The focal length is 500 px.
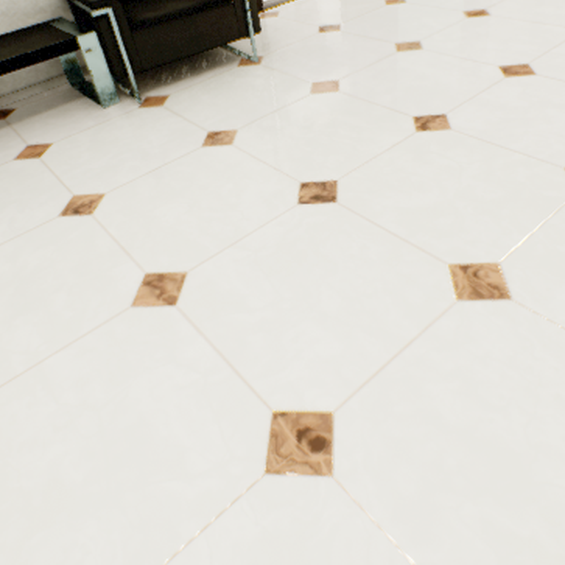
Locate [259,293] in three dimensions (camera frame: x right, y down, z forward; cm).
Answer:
(-8, 2, 169)

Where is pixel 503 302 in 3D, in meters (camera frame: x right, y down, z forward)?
(0.66, 0.05, 1.52)

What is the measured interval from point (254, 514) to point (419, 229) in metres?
1.07

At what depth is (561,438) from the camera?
1233 mm

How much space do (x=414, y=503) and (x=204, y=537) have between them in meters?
0.47

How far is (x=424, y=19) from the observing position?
3.37 meters

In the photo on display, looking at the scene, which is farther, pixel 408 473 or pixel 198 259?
pixel 198 259

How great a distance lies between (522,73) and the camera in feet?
8.39

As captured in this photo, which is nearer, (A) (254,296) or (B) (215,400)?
(B) (215,400)

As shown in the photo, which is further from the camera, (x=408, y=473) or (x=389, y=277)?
(x=389, y=277)

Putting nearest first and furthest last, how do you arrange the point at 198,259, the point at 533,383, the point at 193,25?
the point at 533,383 < the point at 198,259 < the point at 193,25

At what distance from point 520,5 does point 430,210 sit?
2548 mm

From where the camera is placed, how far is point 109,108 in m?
2.96

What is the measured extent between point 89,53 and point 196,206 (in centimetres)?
141

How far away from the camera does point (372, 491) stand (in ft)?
3.98

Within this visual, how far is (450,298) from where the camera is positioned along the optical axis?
61.5 inches

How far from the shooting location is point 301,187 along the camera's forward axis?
6.84 ft

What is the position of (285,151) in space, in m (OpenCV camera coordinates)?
(0.02, -0.63, 2.31)

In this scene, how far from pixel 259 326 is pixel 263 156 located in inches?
40.3

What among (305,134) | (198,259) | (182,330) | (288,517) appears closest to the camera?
(288,517)

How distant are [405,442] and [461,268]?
632mm

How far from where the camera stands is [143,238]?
198 centimetres

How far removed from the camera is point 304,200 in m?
2.02
